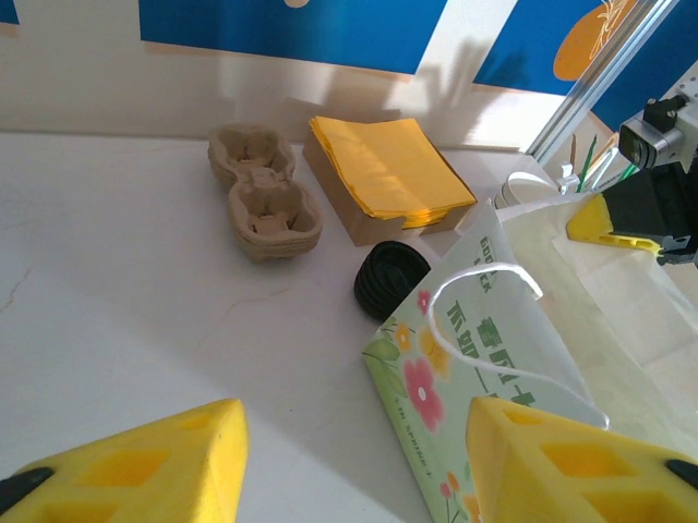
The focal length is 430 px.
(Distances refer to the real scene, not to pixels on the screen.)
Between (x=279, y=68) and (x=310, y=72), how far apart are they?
0.048 meters

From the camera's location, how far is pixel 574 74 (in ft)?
2.753

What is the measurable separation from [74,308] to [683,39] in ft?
3.249

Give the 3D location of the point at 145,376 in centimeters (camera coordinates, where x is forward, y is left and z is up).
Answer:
(41.1, 19.7, -11.1)

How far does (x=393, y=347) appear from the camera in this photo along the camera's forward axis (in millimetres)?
406

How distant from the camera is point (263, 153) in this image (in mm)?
603

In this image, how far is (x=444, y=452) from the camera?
360 mm

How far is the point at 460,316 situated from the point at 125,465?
0.854ft

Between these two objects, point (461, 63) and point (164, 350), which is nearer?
point (164, 350)

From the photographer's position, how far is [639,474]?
2.37 inches

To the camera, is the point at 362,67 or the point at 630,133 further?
the point at 362,67

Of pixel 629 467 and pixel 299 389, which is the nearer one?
pixel 629 467

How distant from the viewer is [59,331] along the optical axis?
41.2 centimetres

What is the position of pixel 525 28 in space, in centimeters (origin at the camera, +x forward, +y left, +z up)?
(71.5, -29.6, 39.1)

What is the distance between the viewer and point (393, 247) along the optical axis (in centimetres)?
53.1

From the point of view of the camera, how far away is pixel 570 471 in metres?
0.071

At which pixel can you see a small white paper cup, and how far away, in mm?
(513, 187), 530 mm

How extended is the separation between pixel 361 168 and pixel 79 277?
382mm
